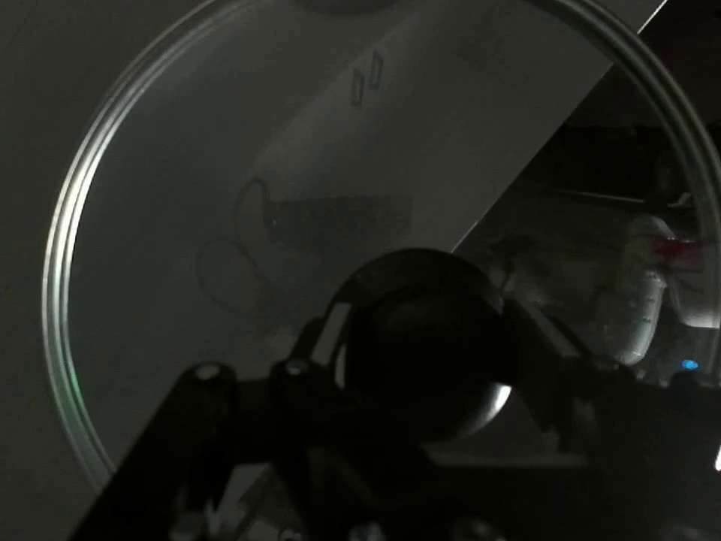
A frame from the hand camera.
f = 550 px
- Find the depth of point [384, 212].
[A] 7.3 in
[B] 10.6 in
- B
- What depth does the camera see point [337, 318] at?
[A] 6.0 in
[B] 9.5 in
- A
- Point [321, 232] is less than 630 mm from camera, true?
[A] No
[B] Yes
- B
